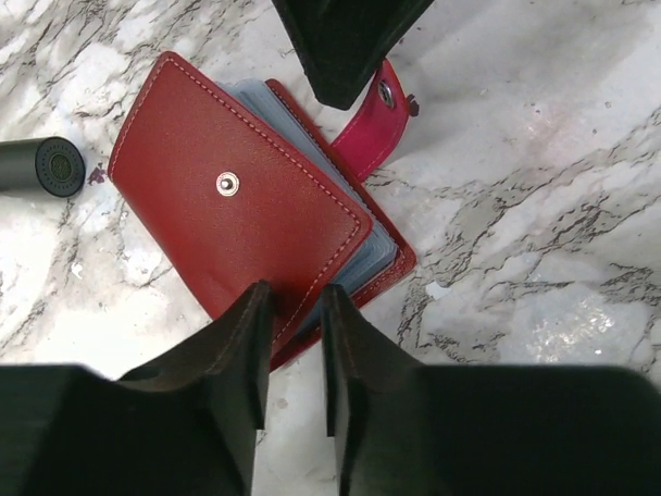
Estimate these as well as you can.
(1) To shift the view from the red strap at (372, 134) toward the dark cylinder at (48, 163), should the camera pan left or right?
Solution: Left.
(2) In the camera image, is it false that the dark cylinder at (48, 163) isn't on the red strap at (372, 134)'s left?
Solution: Yes.
